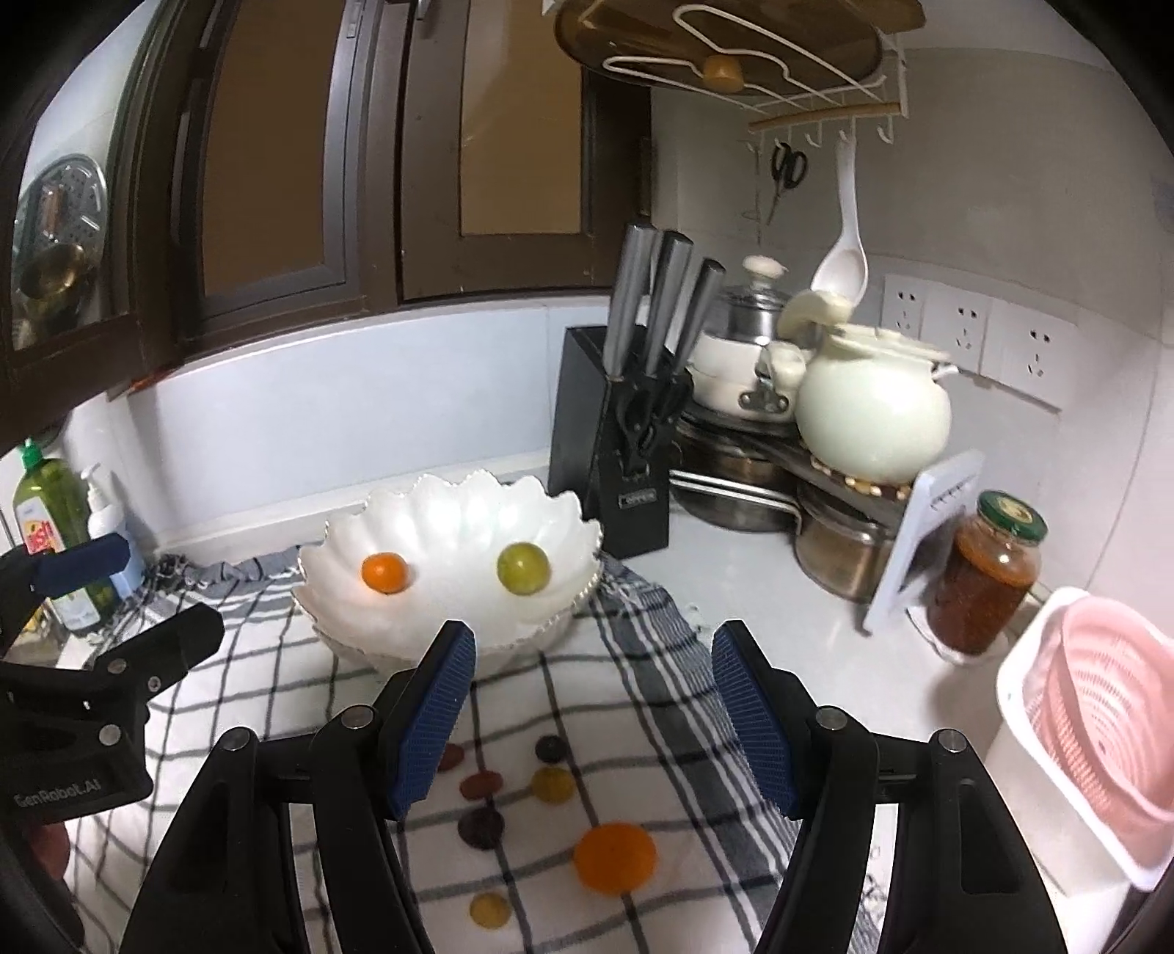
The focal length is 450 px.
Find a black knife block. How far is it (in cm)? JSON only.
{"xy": [629, 505], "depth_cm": 45.7}
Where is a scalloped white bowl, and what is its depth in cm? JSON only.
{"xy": [450, 531], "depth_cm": 48.7}
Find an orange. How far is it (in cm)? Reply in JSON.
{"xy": [617, 853], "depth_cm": 18.7}
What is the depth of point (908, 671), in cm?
31.9
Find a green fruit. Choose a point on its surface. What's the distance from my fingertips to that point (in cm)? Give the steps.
Where the fingertips would meet: pixel (597, 630), depth ≈ 12.9 cm
Green fruit: pixel (523, 568), depth ≈ 39.7 cm
Ahead = object depth - fingertip depth = 39.7 - 12.9 = 26.8 cm
Right of the fingertips ≈ -6.4 cm
Down from the fingertips ≈ 1.9 cm
Distance = sqrt(ahead^2 + right^2 + down^2) = sqrt(26.8^2 + (-6.4)^2 + 1.9^2) = 27.6 cm
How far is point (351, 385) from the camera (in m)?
0.451
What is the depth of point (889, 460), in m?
0.326
